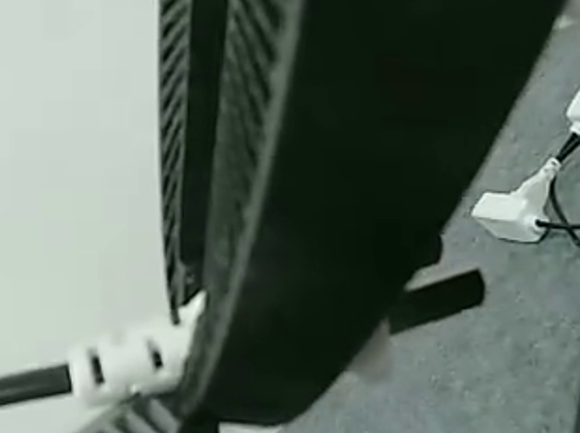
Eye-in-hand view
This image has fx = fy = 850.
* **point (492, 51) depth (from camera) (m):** 0.073
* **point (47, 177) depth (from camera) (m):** 0.594
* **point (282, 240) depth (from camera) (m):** 0.090
